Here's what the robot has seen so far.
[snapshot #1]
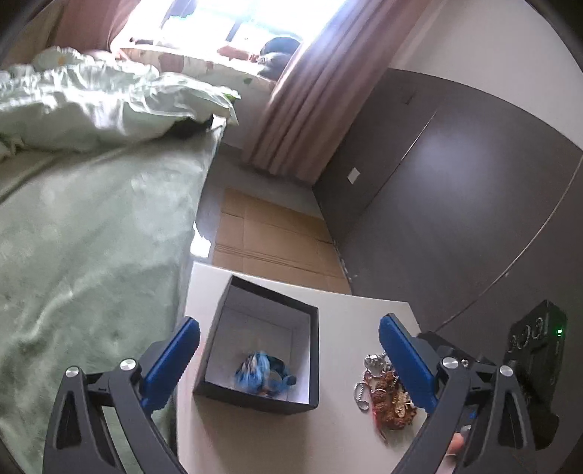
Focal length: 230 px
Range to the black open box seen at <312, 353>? Roughly 21.0 cm
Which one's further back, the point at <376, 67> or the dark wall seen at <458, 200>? The point at <376, 67>
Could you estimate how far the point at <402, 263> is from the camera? Roughly 89.5 cm
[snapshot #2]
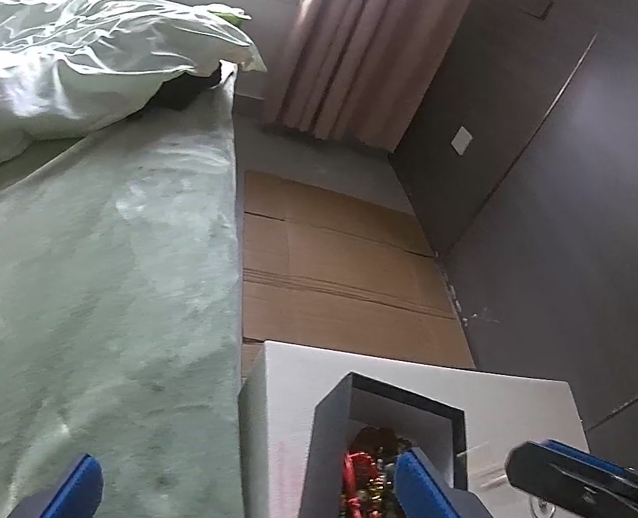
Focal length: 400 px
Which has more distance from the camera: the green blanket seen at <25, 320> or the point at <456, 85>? The point at <456, 85>
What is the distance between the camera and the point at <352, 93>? Roughly 149.9 cm
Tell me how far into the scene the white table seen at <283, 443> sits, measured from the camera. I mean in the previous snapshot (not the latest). Roughly 16.1 cm
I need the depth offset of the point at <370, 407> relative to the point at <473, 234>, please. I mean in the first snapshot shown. Roughly -38.3 cm
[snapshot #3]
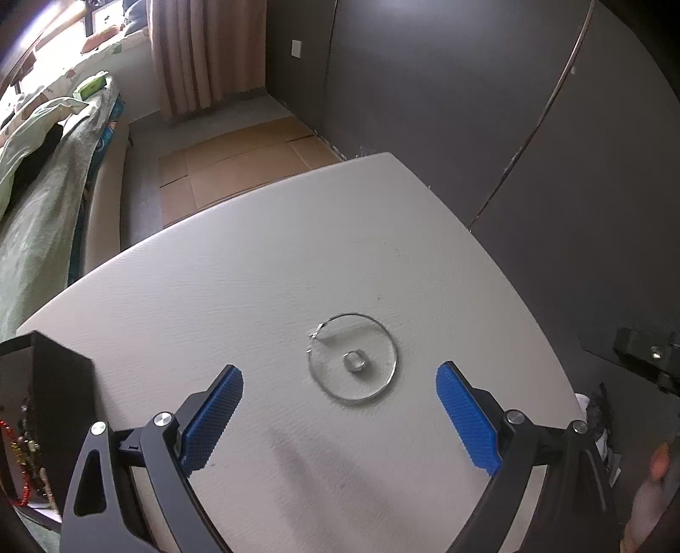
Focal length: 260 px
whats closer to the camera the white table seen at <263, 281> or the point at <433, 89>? The white table seen at <263, 281>
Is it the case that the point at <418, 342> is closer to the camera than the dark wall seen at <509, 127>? Yes
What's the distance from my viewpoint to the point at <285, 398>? Roughly 12.8 cm
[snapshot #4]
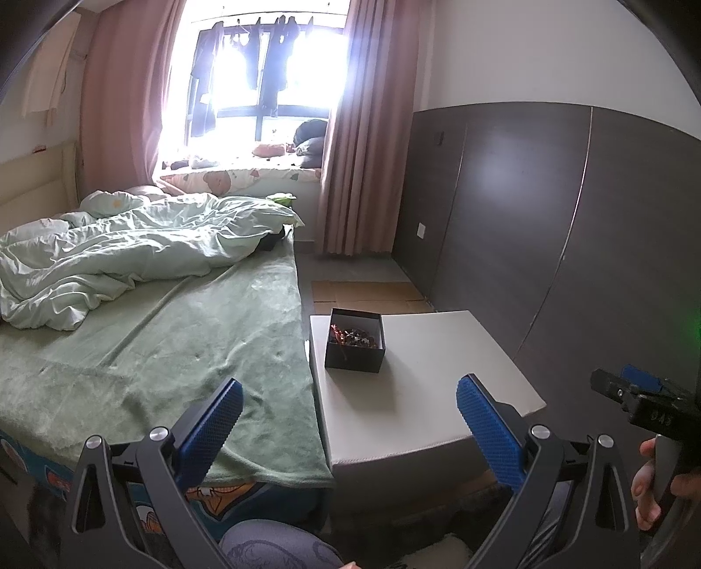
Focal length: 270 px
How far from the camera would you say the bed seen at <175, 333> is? Roughly 49.8 cm
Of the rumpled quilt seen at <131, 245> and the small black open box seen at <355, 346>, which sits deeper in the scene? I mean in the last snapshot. The rumpled quilt
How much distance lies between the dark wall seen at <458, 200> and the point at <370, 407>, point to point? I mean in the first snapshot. Roughly 80.0 cm
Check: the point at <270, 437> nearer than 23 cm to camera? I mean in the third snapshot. Yes
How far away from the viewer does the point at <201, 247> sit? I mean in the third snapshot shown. Roughly 16.2 cm
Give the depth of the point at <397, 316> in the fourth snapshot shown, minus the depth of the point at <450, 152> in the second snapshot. -74.0 cm
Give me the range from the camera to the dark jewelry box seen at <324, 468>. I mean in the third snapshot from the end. Roughly 22.3 cm
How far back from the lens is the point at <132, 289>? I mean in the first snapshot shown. Roughly 21.2 cm
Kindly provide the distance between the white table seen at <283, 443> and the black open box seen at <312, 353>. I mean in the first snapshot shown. Roughly 10.7 cm
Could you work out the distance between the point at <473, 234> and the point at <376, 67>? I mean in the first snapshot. Roughly 130.5 cm
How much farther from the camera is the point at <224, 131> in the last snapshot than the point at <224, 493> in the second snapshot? 192.8 cm
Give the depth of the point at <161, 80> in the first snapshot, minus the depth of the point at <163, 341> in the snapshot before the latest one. 50.6 cm
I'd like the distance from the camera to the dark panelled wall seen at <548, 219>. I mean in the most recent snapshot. Roughly 72.7 cm
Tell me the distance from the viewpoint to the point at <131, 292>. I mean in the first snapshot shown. Roughly 20.9 cm
